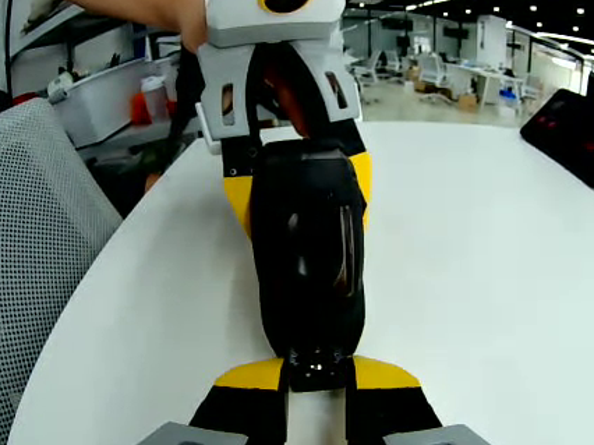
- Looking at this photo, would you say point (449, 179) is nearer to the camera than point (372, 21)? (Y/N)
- Y
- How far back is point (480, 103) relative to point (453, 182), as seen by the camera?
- approximately 309.9 centimeters
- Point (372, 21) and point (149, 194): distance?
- approximately 577.6 centimeters
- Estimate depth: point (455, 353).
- approximately 12.1 centimeters
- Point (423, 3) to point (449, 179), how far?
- approximately 586.6 centimeters
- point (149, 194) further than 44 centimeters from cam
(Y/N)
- N
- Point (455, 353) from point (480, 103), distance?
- approximately 446.2 centimeters
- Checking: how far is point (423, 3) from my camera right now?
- approximately 399.0 centimeters
